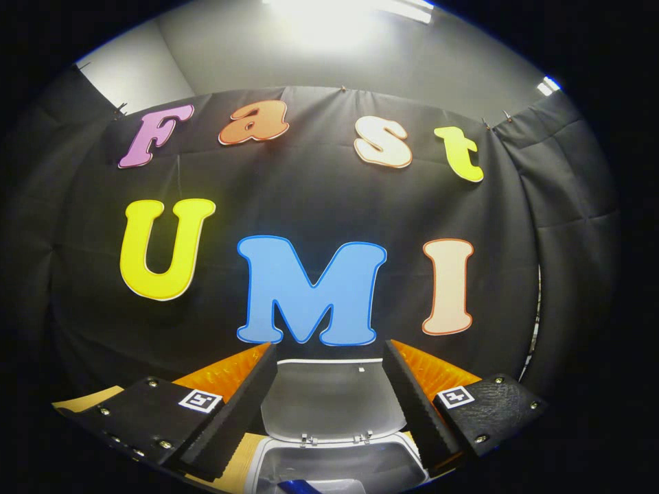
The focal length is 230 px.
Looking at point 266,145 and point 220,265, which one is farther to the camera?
point 266,145

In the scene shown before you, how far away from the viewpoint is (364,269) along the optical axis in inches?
20.13

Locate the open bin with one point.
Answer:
[339,470]

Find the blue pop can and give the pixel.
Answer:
(296, 486)

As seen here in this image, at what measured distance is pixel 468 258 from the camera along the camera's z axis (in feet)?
1.794

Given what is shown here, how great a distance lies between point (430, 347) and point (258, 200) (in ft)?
2.053

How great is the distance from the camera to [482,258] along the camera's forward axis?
550mm

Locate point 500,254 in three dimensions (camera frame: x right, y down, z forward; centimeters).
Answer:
(55.3, 2.2, 55.2)

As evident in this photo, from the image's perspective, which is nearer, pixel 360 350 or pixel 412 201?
pixel 360 350

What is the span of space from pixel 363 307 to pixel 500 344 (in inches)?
20.27

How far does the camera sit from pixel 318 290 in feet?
1.604

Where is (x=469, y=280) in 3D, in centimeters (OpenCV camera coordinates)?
(40.4, 10.9, 53.4)

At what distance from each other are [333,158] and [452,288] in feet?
1.722

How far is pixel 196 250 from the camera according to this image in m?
0.453

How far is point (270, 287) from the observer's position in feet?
1.562

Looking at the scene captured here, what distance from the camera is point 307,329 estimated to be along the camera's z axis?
47.1 centimetres

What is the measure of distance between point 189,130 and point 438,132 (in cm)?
84.9

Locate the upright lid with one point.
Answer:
(330, 402)

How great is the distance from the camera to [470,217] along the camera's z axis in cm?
57.2

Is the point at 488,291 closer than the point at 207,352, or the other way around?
the point at 207,352
